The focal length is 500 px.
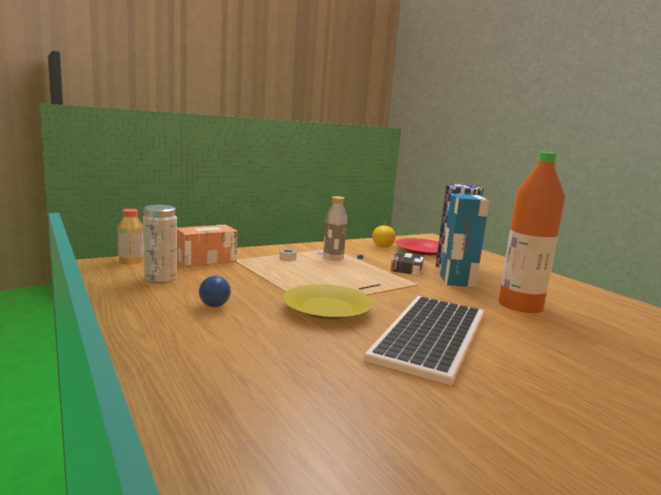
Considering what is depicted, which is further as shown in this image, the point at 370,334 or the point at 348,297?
the point at 348,297

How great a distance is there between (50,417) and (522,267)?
1.935 m

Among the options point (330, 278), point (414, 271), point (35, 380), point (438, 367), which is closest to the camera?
point (438, 367)

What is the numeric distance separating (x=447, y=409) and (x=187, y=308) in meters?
0.486

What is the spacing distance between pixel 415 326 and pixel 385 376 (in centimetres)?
16.0

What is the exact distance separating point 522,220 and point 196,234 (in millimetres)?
682

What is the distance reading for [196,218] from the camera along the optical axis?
1466 millimetres

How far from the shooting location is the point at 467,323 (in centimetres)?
86.7

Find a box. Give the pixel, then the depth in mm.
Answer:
(464, 240), 1095 mm

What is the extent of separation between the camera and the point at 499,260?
1.372 meters

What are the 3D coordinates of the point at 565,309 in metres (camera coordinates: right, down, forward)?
(0.482, 0.128, 1.023)

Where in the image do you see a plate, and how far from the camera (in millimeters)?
(419, 245), 1457 millimeters

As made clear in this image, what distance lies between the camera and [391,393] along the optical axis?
65.3cm

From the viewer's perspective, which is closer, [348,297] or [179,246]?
[348,297]

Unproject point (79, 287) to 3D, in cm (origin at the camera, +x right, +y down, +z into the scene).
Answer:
(-33.1, 5.3, 64.9)

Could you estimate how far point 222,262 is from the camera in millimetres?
1151

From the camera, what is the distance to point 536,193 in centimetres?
93.8

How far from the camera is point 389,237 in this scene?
1389mm

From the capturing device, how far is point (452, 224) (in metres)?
1.109
